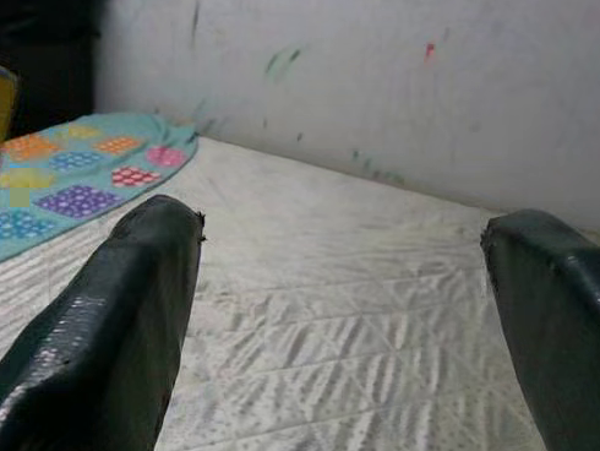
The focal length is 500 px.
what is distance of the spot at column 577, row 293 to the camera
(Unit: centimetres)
I'd say 7.0 cm.
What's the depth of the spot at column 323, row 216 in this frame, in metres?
Approximately 1.199 m.
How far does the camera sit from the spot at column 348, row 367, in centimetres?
Its depth is about 73.7 cm.
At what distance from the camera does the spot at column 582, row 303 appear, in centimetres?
Looks like 6.9 cm.
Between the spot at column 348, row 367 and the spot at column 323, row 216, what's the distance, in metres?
They're about 0.516 m apart.
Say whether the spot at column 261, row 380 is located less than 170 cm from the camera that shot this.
Yes.
